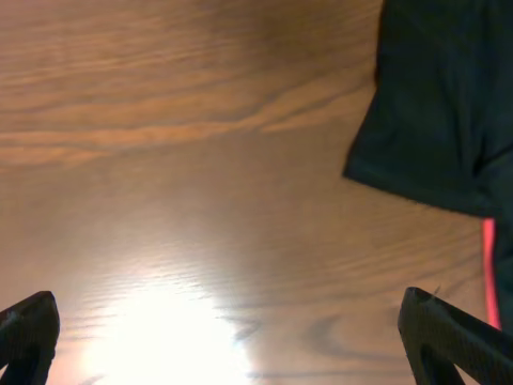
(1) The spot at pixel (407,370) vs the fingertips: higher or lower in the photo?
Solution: lower
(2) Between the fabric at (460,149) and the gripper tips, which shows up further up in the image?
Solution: the fabric at (460,149)
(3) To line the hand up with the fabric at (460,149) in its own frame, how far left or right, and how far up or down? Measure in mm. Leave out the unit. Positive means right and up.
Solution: (213, -25)
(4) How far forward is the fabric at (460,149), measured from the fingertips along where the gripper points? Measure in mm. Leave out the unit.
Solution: 232
